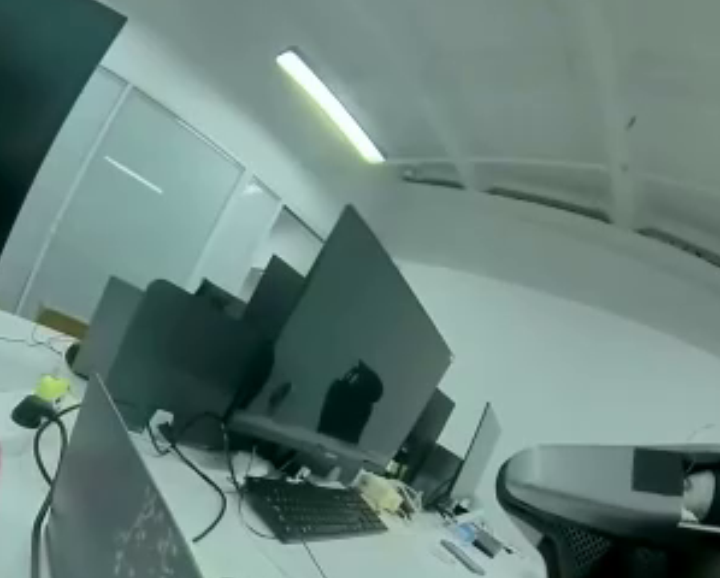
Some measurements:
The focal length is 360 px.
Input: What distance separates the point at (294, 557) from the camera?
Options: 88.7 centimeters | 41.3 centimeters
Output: 41.3 centimeters
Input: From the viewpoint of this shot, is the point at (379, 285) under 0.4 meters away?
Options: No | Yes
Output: No
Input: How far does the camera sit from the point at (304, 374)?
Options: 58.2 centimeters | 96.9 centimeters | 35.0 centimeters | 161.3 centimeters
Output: 58.2 centimeters
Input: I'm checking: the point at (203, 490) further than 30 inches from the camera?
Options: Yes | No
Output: No
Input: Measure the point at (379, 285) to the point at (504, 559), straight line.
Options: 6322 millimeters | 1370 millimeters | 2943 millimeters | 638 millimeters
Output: 1370 millimeters
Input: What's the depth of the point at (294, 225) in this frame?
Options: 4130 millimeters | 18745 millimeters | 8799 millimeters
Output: 4130 millimeters
